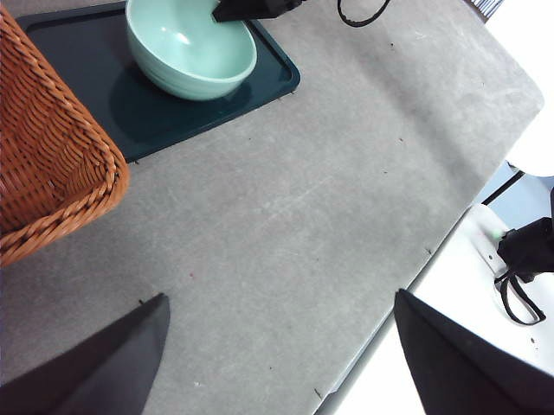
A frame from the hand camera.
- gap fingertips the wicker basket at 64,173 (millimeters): 235
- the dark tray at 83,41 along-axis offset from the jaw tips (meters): 0.30
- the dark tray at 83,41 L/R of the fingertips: left
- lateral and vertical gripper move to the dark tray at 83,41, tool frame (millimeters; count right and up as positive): -188, 88
